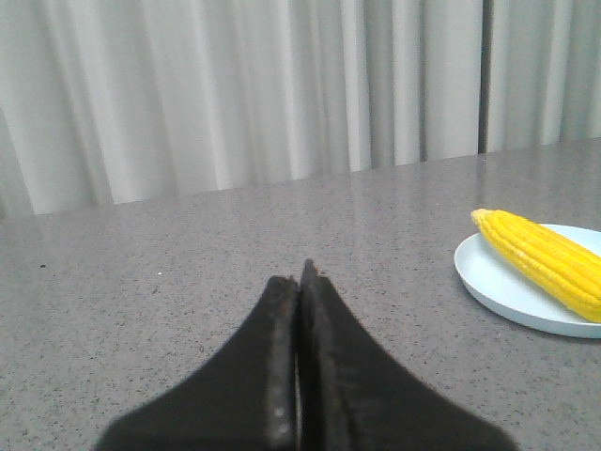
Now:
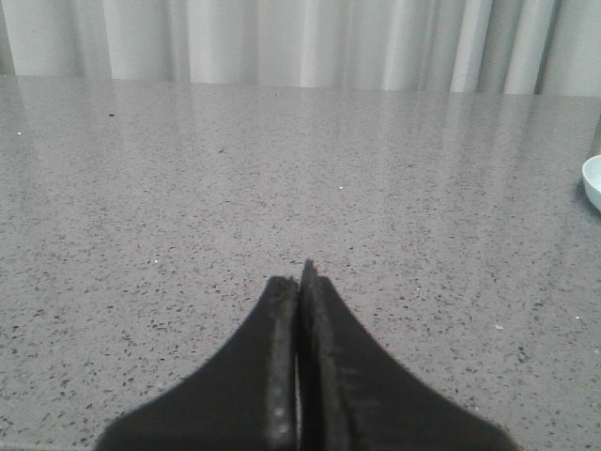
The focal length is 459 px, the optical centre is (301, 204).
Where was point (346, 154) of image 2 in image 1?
[267, 269]
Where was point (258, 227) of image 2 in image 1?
hidden
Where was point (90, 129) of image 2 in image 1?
[24, 287]
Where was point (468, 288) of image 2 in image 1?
hidden
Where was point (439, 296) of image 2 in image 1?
hidden
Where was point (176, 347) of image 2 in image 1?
out of view
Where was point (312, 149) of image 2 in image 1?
[236, 270]
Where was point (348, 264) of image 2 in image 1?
hidden
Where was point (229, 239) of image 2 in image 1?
hidden
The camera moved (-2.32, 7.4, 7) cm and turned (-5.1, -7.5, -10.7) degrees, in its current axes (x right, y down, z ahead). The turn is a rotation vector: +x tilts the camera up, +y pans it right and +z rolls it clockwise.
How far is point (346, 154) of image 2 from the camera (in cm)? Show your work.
In image 1: (267, 269)
Lens distortion: small
Corrected for the turn = (267, 269) rotated by (5.1, 7.5, 10.7) degrees = (319, 226)
Disparity in y = 226 - 154 = 72 px
Pixels from centre = 226 - 204 = 22 px
Depth = (focal length * move down - pixels from centre * move ahead) / disparity = (459 * 7.4 - 22 * 7) / 72 = (3396.6 - 154) / 72 = 3242.6 / 72 = 45.0 cm
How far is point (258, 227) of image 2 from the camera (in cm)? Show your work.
In image 1: hidden, so can't triangulate
Depth ≈ 31.4 cm
